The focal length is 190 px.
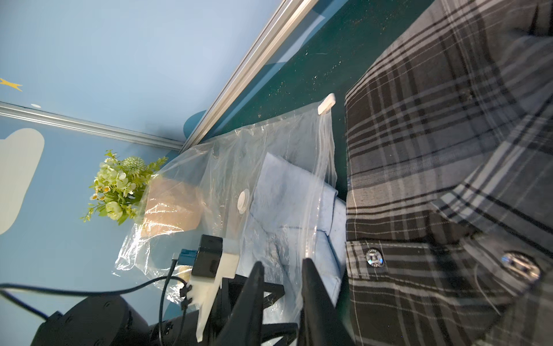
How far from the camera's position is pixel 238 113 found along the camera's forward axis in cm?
56.7

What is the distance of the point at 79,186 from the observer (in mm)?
657

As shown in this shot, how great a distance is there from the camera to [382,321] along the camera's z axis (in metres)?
0.149

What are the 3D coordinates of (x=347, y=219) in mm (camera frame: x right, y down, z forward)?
(73, 49, 195)

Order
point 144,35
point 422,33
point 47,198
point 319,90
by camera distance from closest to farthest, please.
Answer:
point 422,33, point 319,90, point 144,35, point 47,198

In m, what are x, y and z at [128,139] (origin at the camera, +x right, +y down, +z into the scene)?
(-0.584, -0.104, 0.767)

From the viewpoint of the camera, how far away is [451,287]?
0.398 ft

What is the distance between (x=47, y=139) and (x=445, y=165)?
39.97 inches

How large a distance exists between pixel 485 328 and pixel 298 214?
0.668 feet

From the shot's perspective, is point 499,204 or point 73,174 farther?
point 73,174

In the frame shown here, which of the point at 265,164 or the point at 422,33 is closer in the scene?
the point at 422,33

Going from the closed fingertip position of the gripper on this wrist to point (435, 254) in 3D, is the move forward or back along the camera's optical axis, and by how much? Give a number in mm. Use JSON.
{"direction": "forward", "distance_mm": 35}

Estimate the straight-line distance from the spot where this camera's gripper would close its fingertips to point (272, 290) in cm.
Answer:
21.7

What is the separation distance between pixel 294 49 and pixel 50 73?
0.589 metres

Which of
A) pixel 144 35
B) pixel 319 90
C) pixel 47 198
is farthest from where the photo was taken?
pixel 47 198

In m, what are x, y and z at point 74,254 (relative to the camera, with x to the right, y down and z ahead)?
(-0.631, 0.255, 0.608)

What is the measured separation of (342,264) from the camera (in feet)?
0.740

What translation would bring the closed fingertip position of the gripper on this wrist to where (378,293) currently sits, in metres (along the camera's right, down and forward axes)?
(0.077, 0.043, 0.060)

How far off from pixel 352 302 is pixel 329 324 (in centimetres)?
13.6

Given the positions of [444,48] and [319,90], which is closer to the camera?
[444,48]

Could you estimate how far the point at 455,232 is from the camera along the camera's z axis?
0.123 m

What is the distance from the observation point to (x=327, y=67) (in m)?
0.308

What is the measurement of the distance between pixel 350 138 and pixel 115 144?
0.887m

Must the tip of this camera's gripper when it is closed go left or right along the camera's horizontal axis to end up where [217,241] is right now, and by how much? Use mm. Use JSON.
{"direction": "left", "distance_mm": 66}

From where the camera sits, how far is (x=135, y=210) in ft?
2.116

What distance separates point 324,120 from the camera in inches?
11.27

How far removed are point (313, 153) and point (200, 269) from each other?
0.665ft
